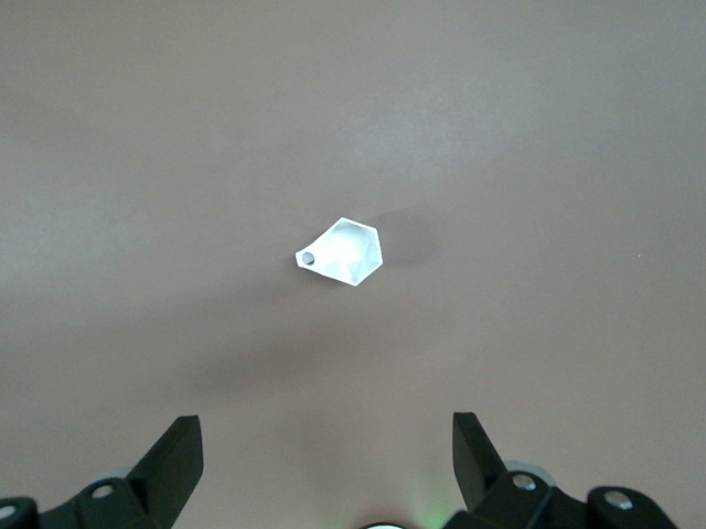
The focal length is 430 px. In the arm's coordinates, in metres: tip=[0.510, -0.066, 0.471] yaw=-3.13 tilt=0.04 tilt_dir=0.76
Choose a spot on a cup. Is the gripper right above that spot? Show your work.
Cup: at (343, 251)
Where the gripper would land: (354, 266)
Error right in the picture ≈ -0.015 m
Error up in the picture ≈ 0.019 m
Picture right, in the arm's axes = (cos(yaw), sin(yaw)) = (cos(-3.13), sin(-3.13)) = (-1.000, -0.012)
Picture up, in the arm's axes = (-sin(yaw), cos(yaw)) = (0.012, -1.000)
Move = error right × picture right + error up × picture up = -0.015 × (-1.000, -0.012) + 0.019 × (0.012, -1.000) = (0.015, -0.019) m
Goal = tip + move = (0.510, -0.066) + (0.015, -0.019) = (0.525, -0.085) m
Length of the move = √(0.015² + (-0.019)²) = 0.024 m
Lined up (within 0.02 m)? 0.024 ≥ 0.02, so no
